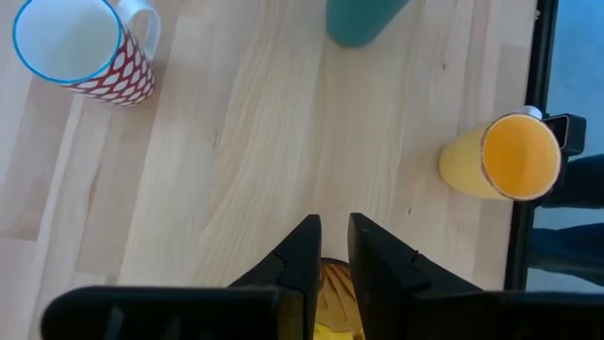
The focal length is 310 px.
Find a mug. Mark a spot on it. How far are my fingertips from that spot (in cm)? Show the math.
Where the fingertips would meet: pixel (332, 226), depth ≈ 11.0 cm
Mug: pixel (500, 163), depth ≈ 34.4 cm
Ahead = object depth − fingertip depth = 34.4 − 11.0 = 23.4 cm
Right of the fingertips ≈ 21.3 cm
Down from the fingertips ≈ -2.9 cm
Distance = √(ahead² + right² + down²) = √(23.4² + 21.3² + (-2.9)²) = 31.8 cm
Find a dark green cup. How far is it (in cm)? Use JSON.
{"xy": [360, 18], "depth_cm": 32.2}
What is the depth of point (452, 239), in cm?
39.4
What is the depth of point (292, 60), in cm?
37.8
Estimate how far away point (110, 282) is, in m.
0.34
